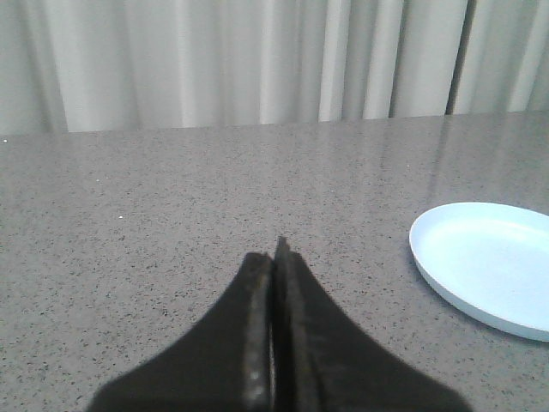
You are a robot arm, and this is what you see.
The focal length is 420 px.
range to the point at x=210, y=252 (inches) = 16
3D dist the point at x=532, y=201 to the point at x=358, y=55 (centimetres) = 37
